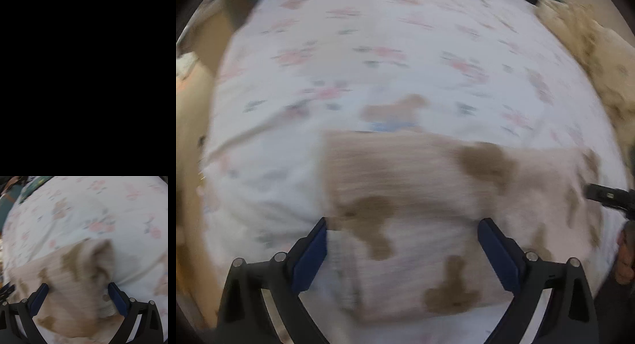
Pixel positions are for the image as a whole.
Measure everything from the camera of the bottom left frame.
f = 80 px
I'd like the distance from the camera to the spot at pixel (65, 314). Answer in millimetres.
100
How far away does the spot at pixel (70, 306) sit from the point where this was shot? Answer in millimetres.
98
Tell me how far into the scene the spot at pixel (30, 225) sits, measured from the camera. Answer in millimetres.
194
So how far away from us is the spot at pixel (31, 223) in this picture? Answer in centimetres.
19.4
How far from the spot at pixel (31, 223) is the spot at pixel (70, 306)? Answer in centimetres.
25.5
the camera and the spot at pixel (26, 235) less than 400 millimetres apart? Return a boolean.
true
